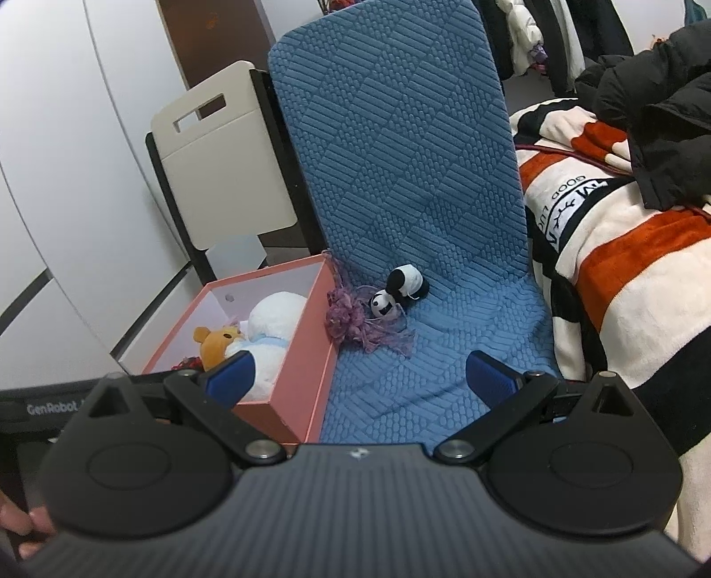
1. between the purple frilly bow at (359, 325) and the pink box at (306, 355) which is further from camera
the purple frilly bow
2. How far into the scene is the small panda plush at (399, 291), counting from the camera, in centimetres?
52.8 cm
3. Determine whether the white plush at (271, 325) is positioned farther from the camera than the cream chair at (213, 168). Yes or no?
no
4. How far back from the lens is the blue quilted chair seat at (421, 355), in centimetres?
46.6 cm
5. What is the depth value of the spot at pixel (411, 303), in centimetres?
56.4 cm
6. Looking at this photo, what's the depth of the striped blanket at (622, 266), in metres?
0.269 m
